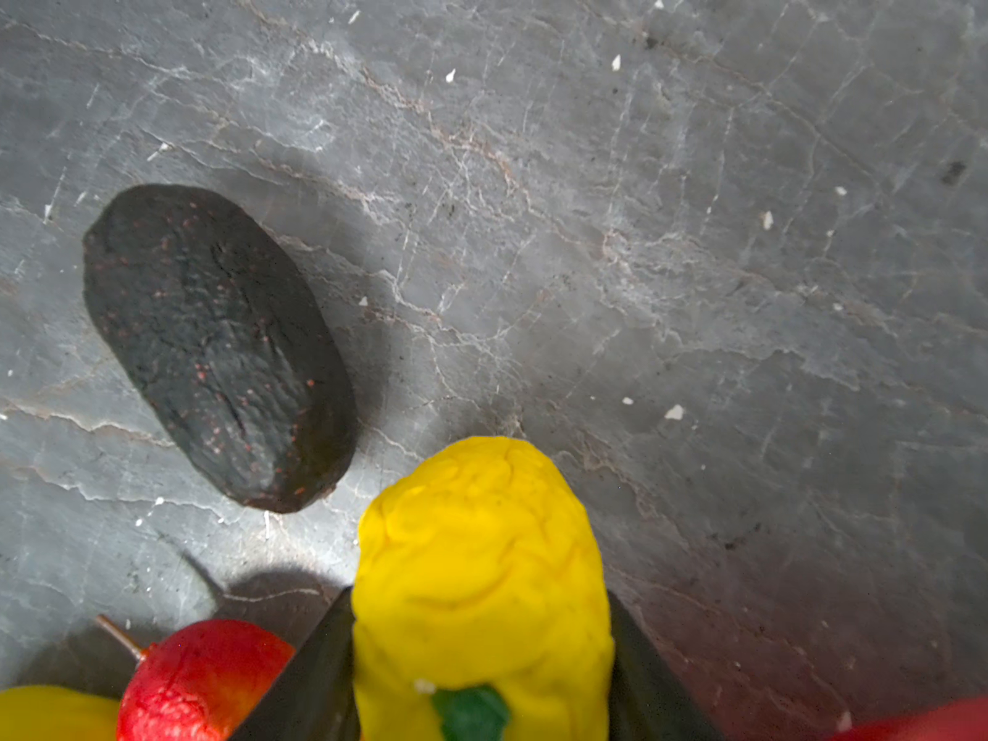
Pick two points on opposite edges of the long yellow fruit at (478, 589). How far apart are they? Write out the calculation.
Physical size ≈ 4.6 cm
Edges: (353, 589), (605, 589)
Size in the image = 605 − 353 = 252 px
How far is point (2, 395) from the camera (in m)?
0.14
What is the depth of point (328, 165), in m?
0.14
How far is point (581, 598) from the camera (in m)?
0.07
